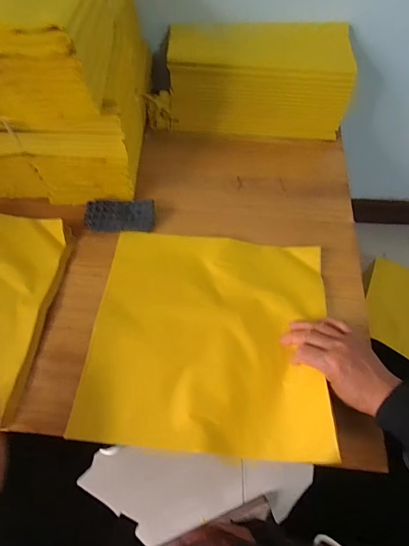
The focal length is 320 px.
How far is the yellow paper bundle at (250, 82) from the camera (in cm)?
58.5
